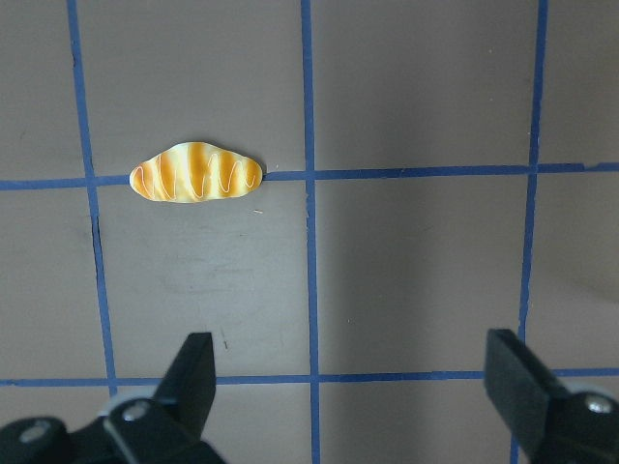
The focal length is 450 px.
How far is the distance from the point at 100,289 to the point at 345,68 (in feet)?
1.197

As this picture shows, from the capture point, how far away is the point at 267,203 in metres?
0.493

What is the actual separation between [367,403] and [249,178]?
0.298 metres

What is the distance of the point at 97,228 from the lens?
0.500 m

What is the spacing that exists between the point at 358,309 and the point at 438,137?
0.208 metres

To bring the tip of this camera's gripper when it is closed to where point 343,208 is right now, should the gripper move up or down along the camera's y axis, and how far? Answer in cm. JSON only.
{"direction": "up", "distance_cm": 6.3}

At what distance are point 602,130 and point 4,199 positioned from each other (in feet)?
2.122

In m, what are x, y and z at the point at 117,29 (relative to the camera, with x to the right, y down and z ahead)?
(-0.204, -0.206, 0.461)

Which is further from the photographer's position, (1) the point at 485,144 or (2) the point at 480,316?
(2) the point at 480,316

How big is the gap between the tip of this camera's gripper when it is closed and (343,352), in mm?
380

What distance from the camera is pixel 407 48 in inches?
18.18

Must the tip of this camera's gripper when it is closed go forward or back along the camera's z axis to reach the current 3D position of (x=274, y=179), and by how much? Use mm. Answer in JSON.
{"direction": "forward", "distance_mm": 328}

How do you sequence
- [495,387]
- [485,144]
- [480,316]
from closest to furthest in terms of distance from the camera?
[495,387]
[485,144]
[480,316]

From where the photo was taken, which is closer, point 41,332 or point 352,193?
point 352,193

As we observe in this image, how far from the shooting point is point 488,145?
478mm

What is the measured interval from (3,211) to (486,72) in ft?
1.774

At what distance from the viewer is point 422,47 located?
0.462 metres

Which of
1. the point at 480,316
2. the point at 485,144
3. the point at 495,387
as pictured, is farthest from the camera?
the point at 480,316

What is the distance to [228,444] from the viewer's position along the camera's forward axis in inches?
21.55

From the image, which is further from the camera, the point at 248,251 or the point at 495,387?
the point at 248,251

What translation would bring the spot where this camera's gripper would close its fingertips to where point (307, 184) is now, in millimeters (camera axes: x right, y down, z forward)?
(-23, -89, 329)

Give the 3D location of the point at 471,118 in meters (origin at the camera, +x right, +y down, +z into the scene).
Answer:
(0.161, -0.117, 0.474)

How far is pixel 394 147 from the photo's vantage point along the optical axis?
480 mm

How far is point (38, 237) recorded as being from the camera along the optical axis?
50.2 cm

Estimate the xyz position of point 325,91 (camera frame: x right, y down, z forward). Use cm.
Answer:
(0.8, -14.5, 47.0)

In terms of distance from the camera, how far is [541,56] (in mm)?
461

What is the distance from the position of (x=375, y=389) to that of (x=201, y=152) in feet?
1.092
